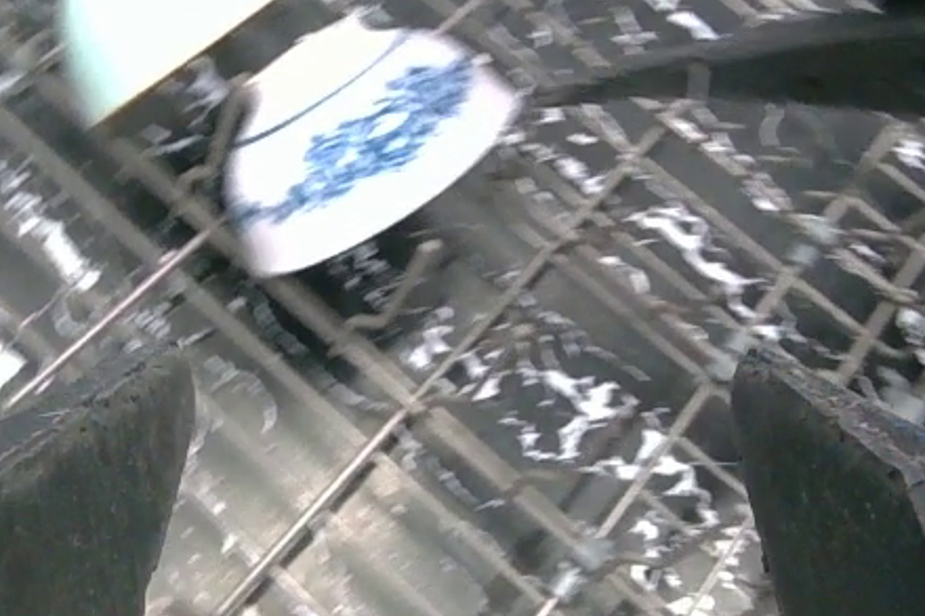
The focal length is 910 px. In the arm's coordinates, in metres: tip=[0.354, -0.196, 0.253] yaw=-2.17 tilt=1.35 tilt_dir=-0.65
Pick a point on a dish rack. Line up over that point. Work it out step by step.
Dish rack: pixel (461, 575)
Spot straight below the gripper: (346, 562)
Gap right in the picture ≈ 0.046 m
Gap up in the picture ≈ -0.004 m
Picture right, in the arm's axes = (cos(yaw), sin(yaw)) = (cos(-2.17), sin(-2.17)) = (-0.564, -0.826)
Picture up, in the arm's axes = (-sin(yaw), cos(yaw)) = (0.826, -0.564)
Move = gap right × picture right + gap up × picture up = 0.046 × (-0.564, -0.826) + (-0.004) × (0.826, -0.564) = (-0.029, -0.036) m
Goal = tip + move = (0.354, -0.196) + (-0.029, -0.036) = (0.325, -0.232) m
Length of the move = √((-0.029)² + (-0.036)²) = 0.046 m
Lined up before moving (within 0.02 m)? 0.046 ≥ 0.02, so no
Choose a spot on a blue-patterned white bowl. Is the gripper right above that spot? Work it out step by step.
Blue-patterned white bowl: pixel (381, 112)
Spot straight below the gripper: (346, 562)
Gap right in the picture ≈ -0.006 m (as if seen from straight overhead; perspective puts the point's pixel right of the landing spot)
Gap up in the picture ≈ 0.123 m
Picture right, in the arm's axes = (cos(yaw), sin(yaw)) = (cos(-2.17), sin(-2.17)) = (-0.564, -0.826)
Picture up, in the arm's axes = (-sin(yaw), cos(yaw)) = (0.826, -0.564)
Move = gap right × picture right + gap up × picture up = -0.006 × (-0.564, -0.826) + 0.123 × (0.826, -0.564) = (0.105, -0.064) m
Goal = tip + move = (0.354, -0.196) + (0.105, -0.064) = (0.459, -0.260) m
Length of the move = √(0.105² + (-0.064)²) = 0.123 m
Lined up (within 0.02 m)? 0.123 ≥ 0.02, so no
